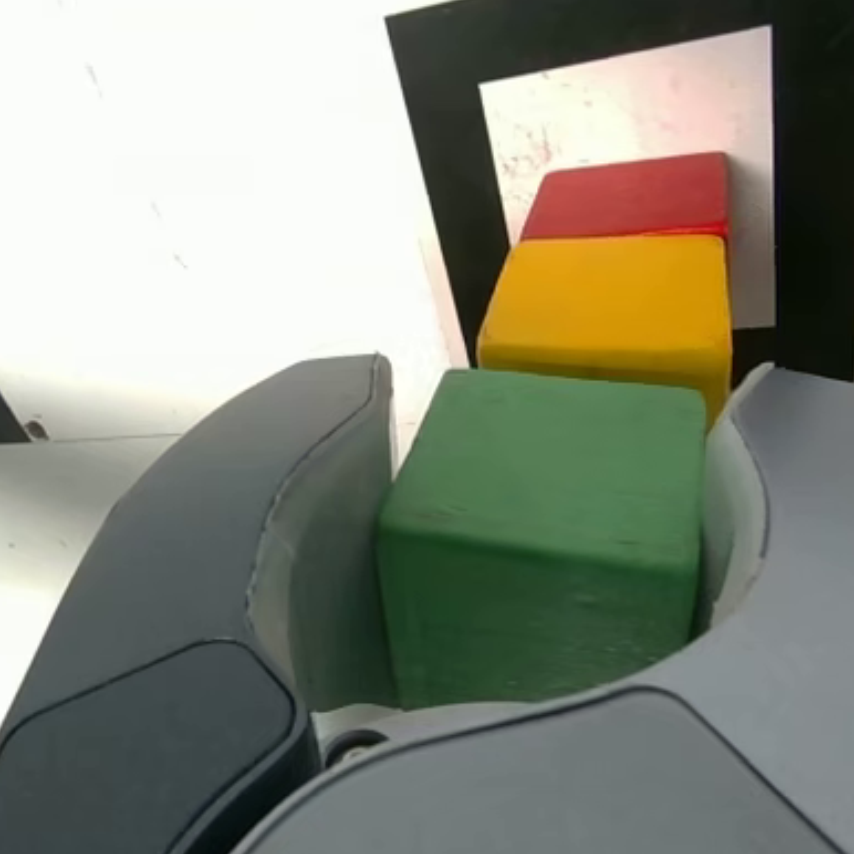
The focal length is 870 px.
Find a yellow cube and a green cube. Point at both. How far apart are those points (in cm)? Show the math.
Yellow cube: at (620, 308), depth ≈ 14.6 cm
Green cube: at (540, 514), depth ≈ 10.8 cm
Difference across the image ≈ 3.8 cm
Depth difference = 14.6 - 10.8 = 3.8 cm
Distance = √(difference across the image² + depth difference²) = √(3.8² + 3.8²) = 5.4 cm
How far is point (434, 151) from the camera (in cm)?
20.9
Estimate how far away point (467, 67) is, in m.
0.195
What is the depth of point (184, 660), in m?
0.074
